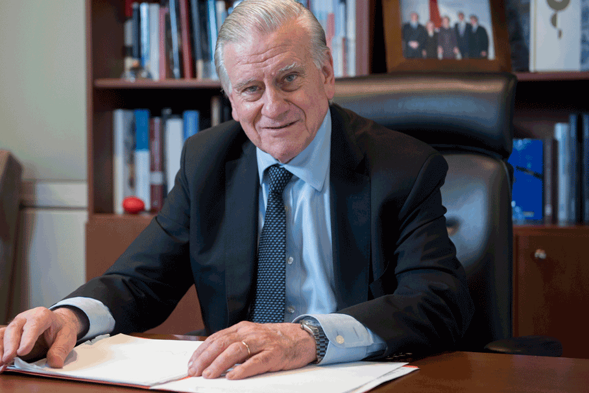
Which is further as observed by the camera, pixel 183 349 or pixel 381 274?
pixel 381 274

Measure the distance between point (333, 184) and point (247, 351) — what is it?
1.80ft

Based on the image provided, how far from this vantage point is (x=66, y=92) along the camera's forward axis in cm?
254

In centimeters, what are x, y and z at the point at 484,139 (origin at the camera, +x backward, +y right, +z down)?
(-138, 43, -13)

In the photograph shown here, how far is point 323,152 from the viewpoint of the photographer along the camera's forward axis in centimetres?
131

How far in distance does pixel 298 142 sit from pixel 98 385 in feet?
2.17

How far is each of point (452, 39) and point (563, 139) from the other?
0.49 m

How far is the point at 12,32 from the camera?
2.58m

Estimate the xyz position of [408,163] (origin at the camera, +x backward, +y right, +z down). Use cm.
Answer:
(-126, 24, -7)

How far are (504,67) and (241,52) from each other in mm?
1134

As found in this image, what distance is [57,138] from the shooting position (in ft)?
8.40

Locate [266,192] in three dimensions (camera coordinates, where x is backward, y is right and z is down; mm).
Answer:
(-1323, -61, -9)

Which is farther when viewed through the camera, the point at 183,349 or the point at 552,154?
the point at 552,154

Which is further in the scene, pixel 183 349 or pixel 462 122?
pixel 462 122

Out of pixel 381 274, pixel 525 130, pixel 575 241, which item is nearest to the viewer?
pixel 381 274

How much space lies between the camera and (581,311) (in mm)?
1798

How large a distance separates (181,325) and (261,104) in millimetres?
1155

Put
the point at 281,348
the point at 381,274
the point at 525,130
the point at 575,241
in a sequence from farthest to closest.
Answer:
the point at 525,130 → the point at 575,241 → the point at 381,274 → the point at 281,348

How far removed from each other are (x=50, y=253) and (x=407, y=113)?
5.63 feet

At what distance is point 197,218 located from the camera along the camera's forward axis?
1.32 meters

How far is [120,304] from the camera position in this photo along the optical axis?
3.72 ft

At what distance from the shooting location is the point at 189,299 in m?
2.13

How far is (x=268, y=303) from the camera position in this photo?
1230mm
